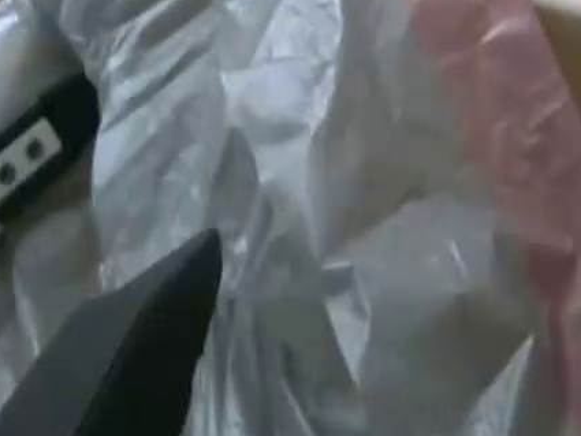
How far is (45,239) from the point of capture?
10.05 inches

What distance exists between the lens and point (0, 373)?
0.805ft

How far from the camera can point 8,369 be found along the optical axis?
0.805 feet

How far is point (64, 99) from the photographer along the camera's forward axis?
25.1cm
